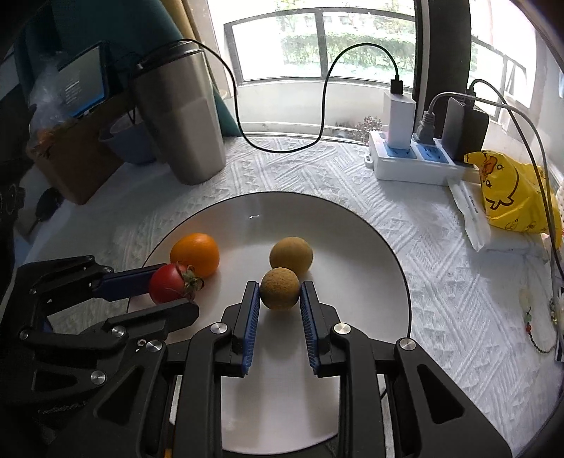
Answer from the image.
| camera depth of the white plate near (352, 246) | 14 cm |
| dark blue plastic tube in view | no |
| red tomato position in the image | (170, 283) |
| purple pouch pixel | no purple pouch visible |
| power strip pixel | (412, 162) |
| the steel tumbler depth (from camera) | 18 cm |
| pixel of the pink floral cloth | pink floral cloth not found |
